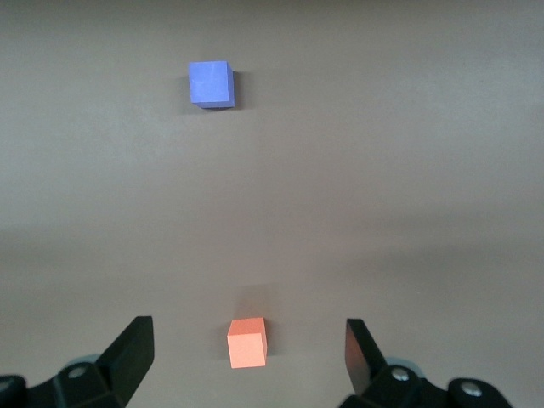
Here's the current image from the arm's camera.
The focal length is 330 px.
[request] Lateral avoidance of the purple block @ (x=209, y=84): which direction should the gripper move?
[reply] Right
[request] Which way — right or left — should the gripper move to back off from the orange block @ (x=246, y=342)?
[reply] Right
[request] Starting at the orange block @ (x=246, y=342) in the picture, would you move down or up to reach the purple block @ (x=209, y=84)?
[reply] Up
